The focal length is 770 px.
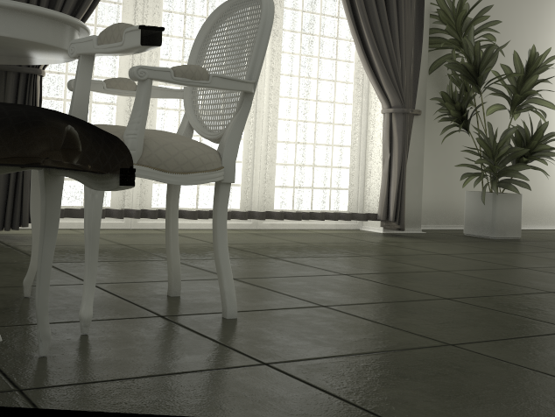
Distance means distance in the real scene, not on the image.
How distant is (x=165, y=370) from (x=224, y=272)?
644mm

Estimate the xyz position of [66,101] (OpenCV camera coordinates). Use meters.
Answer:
(-1.27, -0.64, 4.55)

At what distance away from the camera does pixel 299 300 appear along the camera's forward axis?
279 cm

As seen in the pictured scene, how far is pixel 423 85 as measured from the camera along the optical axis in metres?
6.22

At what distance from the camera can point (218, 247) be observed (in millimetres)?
2386

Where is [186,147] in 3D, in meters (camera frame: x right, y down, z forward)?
(-0.27, -0.18, 2.26)

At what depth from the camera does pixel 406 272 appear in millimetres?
3744

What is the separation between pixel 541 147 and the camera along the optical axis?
6.13 meters

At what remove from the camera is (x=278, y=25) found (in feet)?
17.7

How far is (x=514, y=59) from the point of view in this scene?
6.35m

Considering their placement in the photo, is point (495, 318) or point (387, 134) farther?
point (387, 134)

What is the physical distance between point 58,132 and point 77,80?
0.51 ft

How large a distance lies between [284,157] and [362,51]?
977 mm

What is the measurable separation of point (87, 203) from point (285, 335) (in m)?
0.66

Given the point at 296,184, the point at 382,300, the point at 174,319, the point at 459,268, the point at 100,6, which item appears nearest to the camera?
the point at 174,319

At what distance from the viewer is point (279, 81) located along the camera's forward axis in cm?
544

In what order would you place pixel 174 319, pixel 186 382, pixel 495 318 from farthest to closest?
1. pixel 495 318
2. pixel 174 319
3. pixel 186 382

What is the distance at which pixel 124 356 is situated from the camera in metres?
1.87

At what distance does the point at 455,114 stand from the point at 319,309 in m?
3.94

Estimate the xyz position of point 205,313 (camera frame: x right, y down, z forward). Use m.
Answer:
(-0.23, 0.33, 2.47)

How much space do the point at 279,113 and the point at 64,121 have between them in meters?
3.85

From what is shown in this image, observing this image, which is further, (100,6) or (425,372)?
(100,6)

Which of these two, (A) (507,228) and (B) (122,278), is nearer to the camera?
(B) (122,278)
